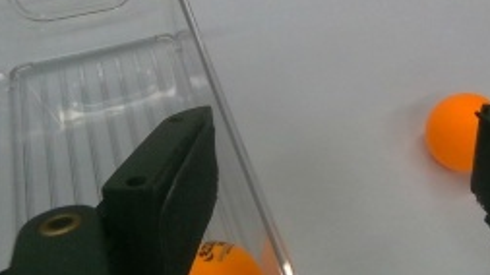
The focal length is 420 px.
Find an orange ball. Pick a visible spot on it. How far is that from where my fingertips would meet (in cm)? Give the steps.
Where the fingertips would meet: at (340, 136), depth ≈ 11.4 cm
Orange ball: at (450, 132), depth ≈ 20.3 cm
Ahead = object depth - fingertip depth = 20.3 - 11.4 = 8.9 cm
Right of the fingertips ≈ 6.1 cm
Down from the fingertips ≈ 0.4 cm
Straight-line distance = √(ahead² + right² + down²) = √(8.9² + 6.1² + 0.4²) = 10.8 cm
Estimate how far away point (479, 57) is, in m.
0.277
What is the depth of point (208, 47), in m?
0.262
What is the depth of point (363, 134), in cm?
23.4
